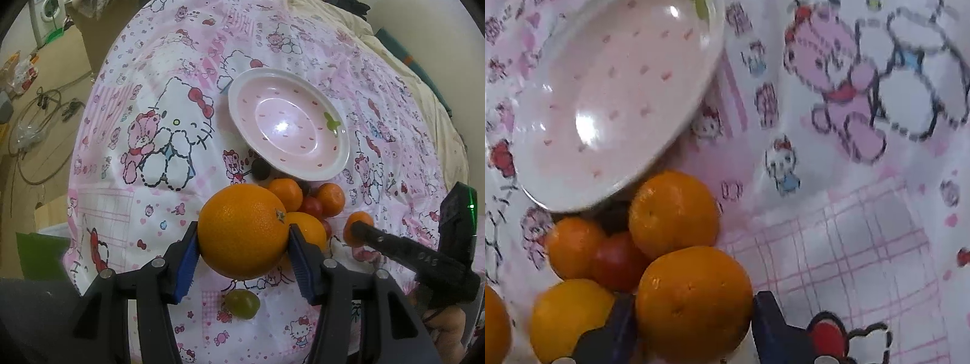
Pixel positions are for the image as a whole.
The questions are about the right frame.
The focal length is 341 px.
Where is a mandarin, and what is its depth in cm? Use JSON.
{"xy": [693, 311], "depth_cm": 10.1}
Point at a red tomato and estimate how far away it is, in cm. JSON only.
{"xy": [620, 263], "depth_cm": 16.3}
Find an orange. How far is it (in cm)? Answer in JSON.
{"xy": [568, 322], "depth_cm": 14.7}
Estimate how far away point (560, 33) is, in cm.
25.8
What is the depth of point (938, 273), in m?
0.096
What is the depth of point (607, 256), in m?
0.167
